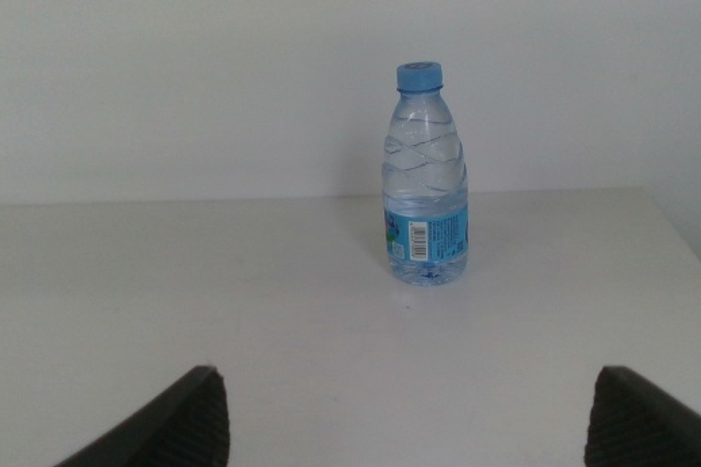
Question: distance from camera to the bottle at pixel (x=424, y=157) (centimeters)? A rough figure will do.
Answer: 45

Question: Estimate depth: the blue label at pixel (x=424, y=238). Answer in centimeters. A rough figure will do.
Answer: 47

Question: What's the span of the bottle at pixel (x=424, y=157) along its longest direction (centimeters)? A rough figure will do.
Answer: 17

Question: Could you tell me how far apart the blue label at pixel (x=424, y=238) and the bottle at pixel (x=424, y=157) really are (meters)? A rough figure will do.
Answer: 0.06

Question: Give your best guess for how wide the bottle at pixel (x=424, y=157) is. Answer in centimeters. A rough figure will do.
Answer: 6

